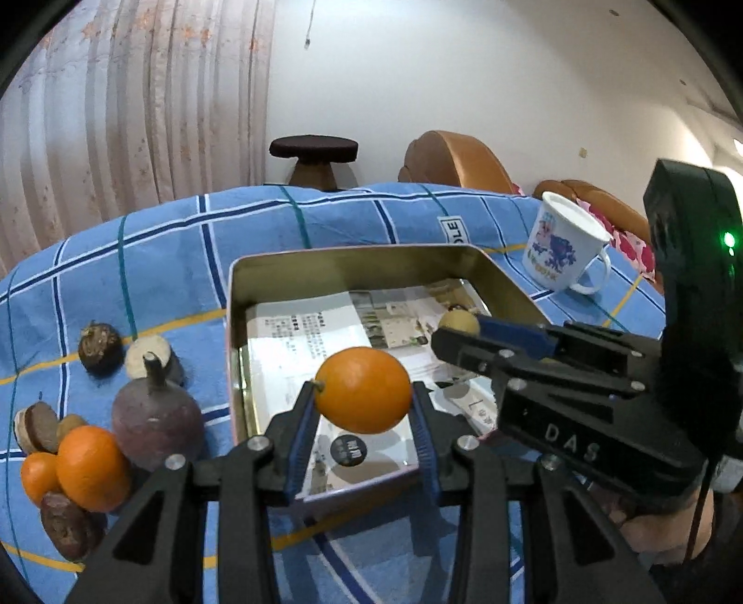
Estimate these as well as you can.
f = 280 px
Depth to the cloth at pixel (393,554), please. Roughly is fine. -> Relative to the camera, the cloth at pixel (393,554) sits at a depth of 98 millimeters.
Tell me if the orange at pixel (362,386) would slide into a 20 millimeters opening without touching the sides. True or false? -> False.
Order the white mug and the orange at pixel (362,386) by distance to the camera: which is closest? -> Of the orange at pixel (362,386) and the white mug, the one nearer the lens is the orange.
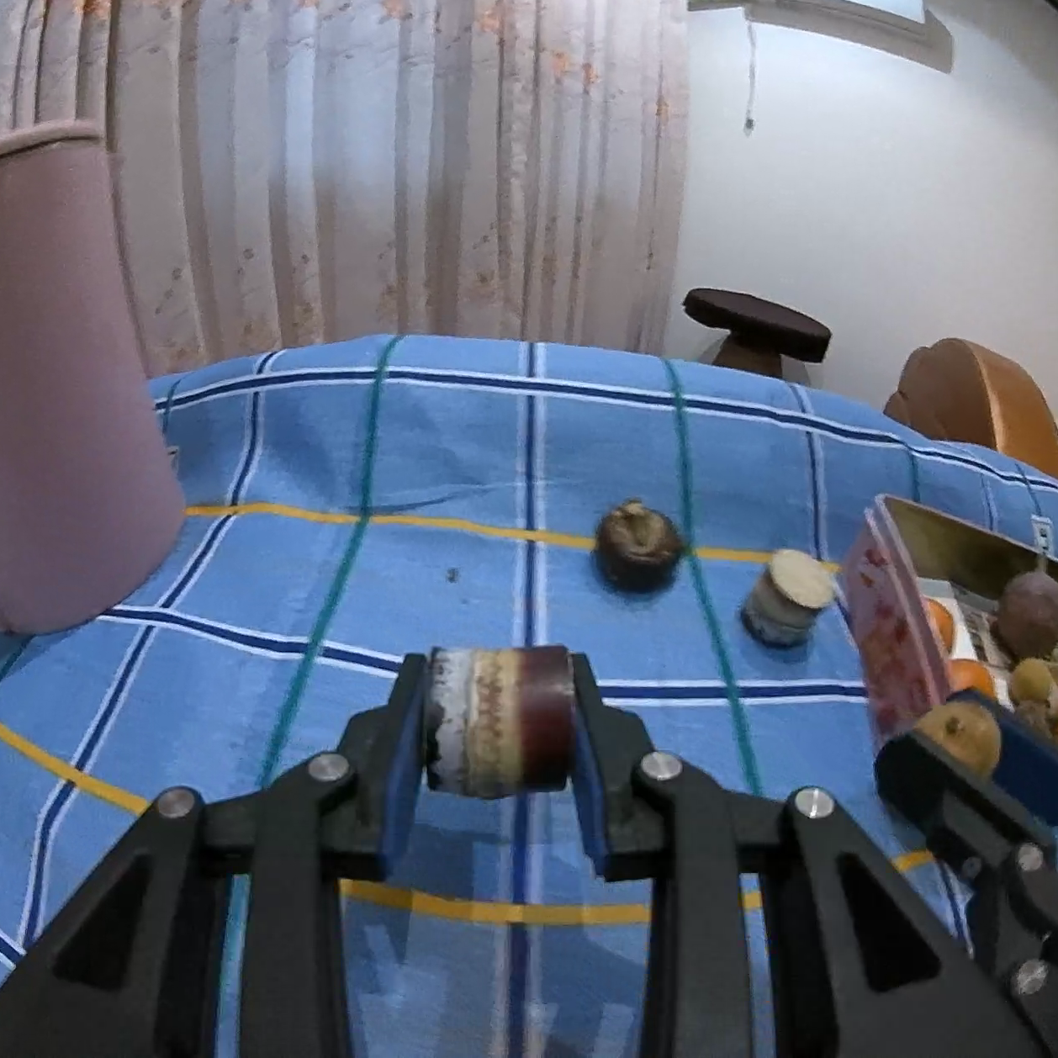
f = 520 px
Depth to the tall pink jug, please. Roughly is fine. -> Relative to the camera, the tall pink jug sits at a depth of 171 millimeters.
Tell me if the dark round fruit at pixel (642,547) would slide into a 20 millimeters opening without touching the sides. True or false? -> False.
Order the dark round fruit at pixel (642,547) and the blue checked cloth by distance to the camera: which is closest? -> Of the blue checked cloth and the dark round fruit at pixel (642,547), the one nearer the lens is the blue checked cloth.
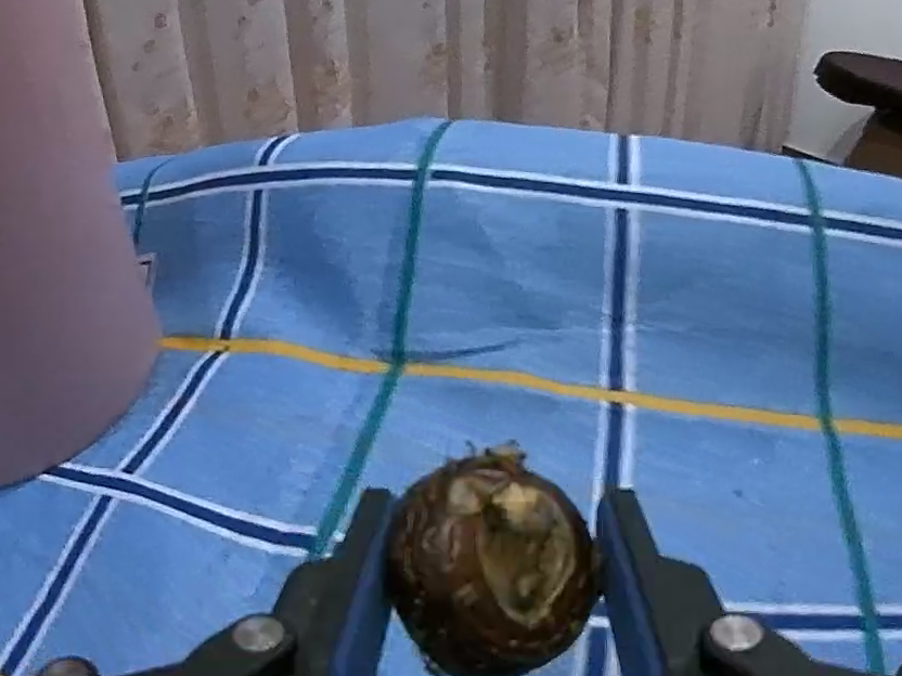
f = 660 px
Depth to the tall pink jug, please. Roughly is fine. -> Relative to the camera, the tall pink jug sits at a depth of 171 millimeters.
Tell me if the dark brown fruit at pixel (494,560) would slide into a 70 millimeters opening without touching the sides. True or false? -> True.
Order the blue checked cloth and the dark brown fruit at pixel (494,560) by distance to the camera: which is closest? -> Of the dark brown fruit at pixel (494,560) and the blue checked cloth, the one nearer the lens is the dark brown fruit.
